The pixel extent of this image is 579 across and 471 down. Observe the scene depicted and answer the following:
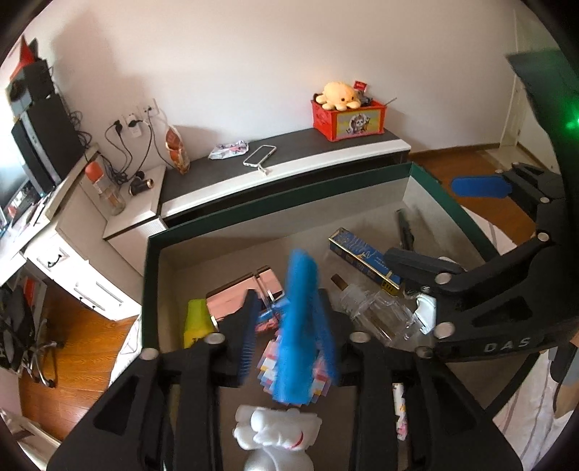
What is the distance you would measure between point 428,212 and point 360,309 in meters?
0.135

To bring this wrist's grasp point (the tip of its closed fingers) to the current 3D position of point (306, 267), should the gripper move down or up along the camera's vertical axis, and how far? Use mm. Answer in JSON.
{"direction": "up", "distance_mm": 18}

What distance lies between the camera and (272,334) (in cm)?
15.7

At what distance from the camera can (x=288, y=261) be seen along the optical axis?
0.205m

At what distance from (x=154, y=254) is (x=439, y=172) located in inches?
73.58

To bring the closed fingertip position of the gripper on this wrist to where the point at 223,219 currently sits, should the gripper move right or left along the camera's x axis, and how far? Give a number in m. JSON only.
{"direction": "left", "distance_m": 0.051}

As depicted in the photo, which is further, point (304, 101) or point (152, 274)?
point (304, 101)

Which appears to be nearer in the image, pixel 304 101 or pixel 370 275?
pixel 370 275

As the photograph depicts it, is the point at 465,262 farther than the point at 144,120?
No

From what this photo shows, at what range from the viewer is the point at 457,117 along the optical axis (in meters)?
1.245

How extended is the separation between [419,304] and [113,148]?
1.222 metres

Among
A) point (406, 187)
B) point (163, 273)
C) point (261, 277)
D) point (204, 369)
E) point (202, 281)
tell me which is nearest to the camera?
point (204, 369)

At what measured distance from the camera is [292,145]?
38.02 inches

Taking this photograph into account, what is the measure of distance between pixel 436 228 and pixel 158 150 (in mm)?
1123

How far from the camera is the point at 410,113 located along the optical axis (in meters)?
1.153

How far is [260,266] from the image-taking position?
205mm

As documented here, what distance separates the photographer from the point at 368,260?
0.584 feet

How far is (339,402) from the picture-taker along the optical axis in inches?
4.79

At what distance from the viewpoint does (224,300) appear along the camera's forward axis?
141 millimetres

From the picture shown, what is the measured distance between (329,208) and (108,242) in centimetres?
95.4

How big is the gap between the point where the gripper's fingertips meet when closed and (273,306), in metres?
0.013

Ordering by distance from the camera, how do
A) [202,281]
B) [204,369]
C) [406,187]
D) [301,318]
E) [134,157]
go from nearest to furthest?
[204,369] < [301,318] < [202,281] < [406,187] < [134,157]

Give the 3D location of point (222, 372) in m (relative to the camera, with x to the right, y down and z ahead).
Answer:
(-0.020, 0.043, 0.061)

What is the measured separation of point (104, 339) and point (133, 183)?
0.876 m

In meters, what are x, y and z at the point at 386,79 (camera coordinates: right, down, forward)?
(0.595, -0.921, 0.947)

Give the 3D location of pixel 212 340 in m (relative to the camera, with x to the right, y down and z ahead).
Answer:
(-0.026, 0.037, 0.072)

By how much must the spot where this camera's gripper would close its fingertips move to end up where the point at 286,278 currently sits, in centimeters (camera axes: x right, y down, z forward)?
(0.2, 0.0, 6.4)
